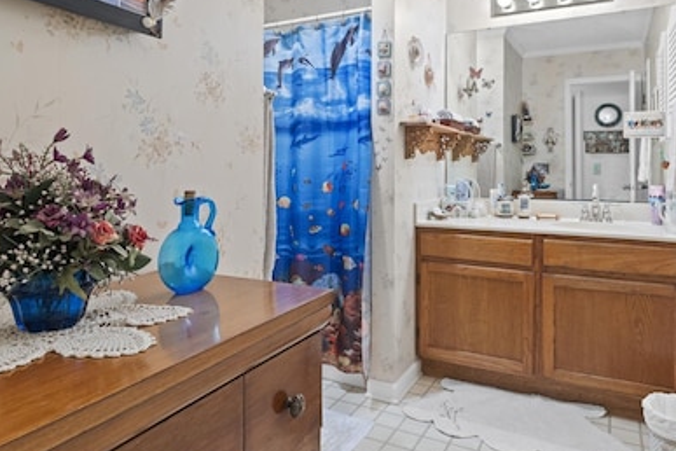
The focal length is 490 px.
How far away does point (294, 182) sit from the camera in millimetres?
2755

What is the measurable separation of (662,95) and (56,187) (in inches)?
114

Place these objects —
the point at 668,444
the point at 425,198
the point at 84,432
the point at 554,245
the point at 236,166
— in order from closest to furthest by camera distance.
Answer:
1. the point at 84,432
2. the point at 236,166
3. the point at 668,444
4. the point at 554,245
5. the point at 425,198

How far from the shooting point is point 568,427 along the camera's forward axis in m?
2.29

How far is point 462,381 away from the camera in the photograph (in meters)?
2.76

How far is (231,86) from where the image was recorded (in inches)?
52.2

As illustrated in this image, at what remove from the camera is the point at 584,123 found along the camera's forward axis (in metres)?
2.89

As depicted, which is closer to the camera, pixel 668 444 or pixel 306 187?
pixel 668 444

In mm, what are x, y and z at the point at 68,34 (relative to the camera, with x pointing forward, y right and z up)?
(933, -523, 374)

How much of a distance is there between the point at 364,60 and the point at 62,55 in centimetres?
178

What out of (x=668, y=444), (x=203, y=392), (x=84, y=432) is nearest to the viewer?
(x=84, y=432)

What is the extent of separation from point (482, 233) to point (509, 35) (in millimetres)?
1324

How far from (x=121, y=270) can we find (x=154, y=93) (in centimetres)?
52

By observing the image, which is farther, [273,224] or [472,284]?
[472,284]

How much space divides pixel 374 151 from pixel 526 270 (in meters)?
0.97

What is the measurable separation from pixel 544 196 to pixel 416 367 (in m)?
1.30

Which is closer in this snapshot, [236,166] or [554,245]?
[236,166]

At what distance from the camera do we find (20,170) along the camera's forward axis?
0.78m

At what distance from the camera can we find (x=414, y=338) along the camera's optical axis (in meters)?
2.81

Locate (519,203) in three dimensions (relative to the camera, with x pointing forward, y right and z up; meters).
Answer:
(3.02, 1.13, 0.14)

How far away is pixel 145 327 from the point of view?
0.77 m

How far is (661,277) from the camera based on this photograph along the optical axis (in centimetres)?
222

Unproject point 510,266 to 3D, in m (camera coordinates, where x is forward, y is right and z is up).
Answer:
(2.52, 0.88, -0.20)
